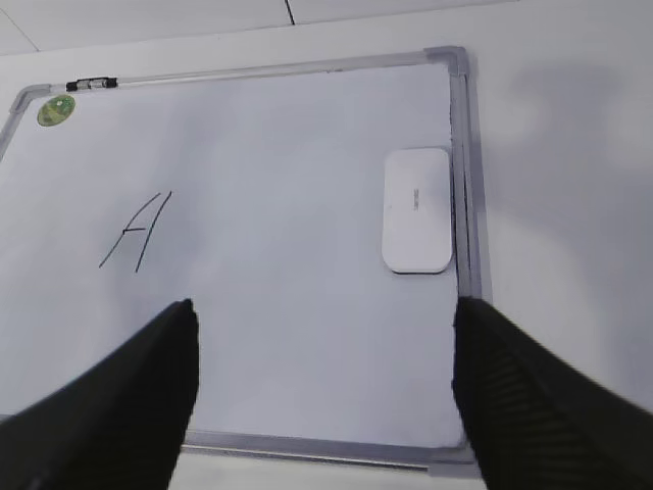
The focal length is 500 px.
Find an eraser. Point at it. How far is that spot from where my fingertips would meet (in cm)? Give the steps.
Where the fingertips would meet: pixel (324, 331), depth ≈ 12.1 cm
Eraser: pixel (417, 211), depth ≈ 46.4 cm
Forward = object depth − fingertip depth = 46.4 − 12.1 = 34.3 cm
Right of the fingertips ≈ 8.4 cm
Down from the fingertips ≈ -3.9 cm
Distance = √(forward² + right² + down²) = √(34.3² + 8.4² + (-3.9)²) = 35.5 cm
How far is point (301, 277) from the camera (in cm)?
47.3
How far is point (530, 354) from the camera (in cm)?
9.2
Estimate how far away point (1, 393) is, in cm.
48.0
